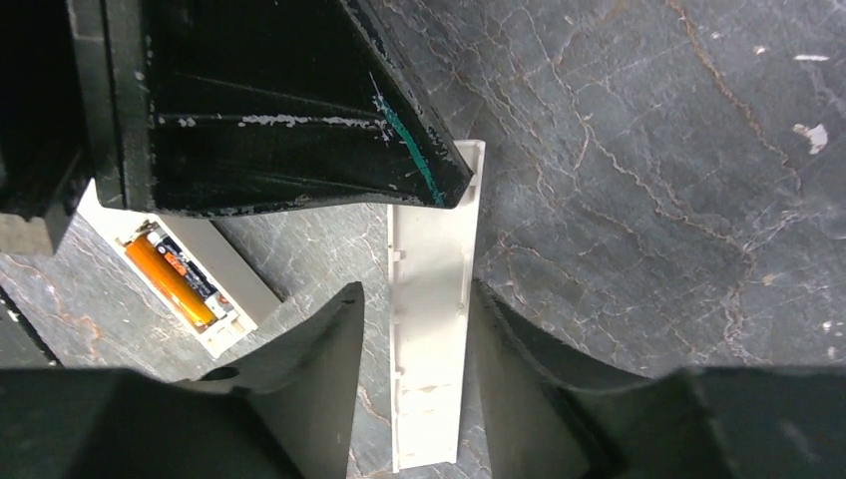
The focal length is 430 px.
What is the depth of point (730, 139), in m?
0.131
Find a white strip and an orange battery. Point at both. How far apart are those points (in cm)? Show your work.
White strip: at (430, 234), depth: about 14.3 cm
Orange battery: at (166, 278), depth: about 17.0 cm
Offset in the image plane: about 10.5 cm
Depth offset = 17.0 - 14.3 = 2.7 cm
Straight-line distance = sqrt(offset in the image plane^2 + depth offset^2) = sqrt(10.5^2 + 2.7^2) = 10.8 cm
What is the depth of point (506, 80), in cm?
13.9
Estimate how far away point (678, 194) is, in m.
0.140
